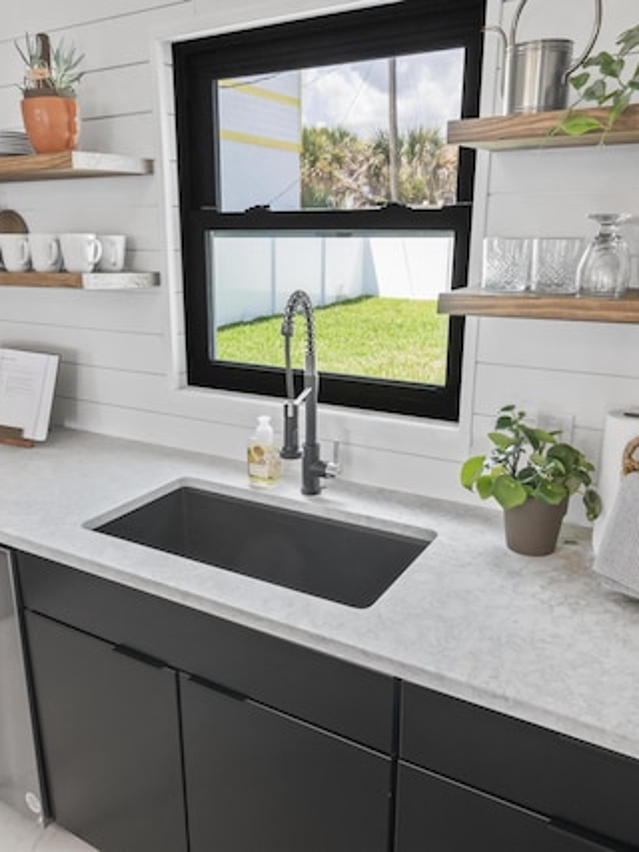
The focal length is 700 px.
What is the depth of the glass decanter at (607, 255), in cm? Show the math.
Endpoints: (606, 212), (602, 297)
Physical span ≈ 15.5 cm
Span in the image = √((606 − 602)² + (297 − 212)²) = 85 px
Distance = focal length × physical span / span in the image = 700 × 15.5 / 85 = 127.6 cm
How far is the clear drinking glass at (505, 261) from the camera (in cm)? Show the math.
Endpoints: (505, 237), (505, 292)
Physical span ≈ 11.0 cm
Span in the image = 292 − 237 = 55 px
Distance = focal length × physical span / span in the image = 700 × 11.0 / 55 = 140.0 cm
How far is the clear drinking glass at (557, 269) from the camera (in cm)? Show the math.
Endpoints: (557, 237), (557, 294)
Physical span ≈ 10.9 cm
Span in the image = 294 − 237 = 57 px
Distance = focal length × physical span / span in the image = 700 × 10.9 / 57 = 133.9 cm
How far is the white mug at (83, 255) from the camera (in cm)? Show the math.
Endpoints: (60, 252), (102, 252)
Physical span ≈ 11.7 cm
Span in the image = 102 − 60 = 42 px
Distance = focal length × physical span / span in the image = 700 × 11.7 / 42 = 195.0 cm
